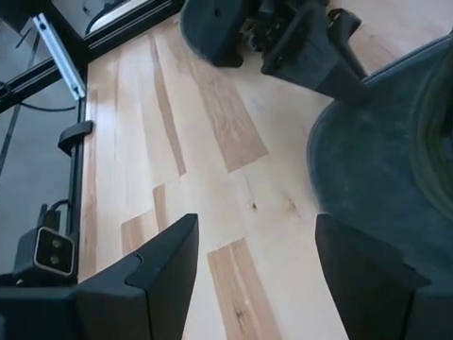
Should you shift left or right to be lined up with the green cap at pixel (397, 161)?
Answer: right
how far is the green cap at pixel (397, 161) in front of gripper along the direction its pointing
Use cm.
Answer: 12.1 centimetres
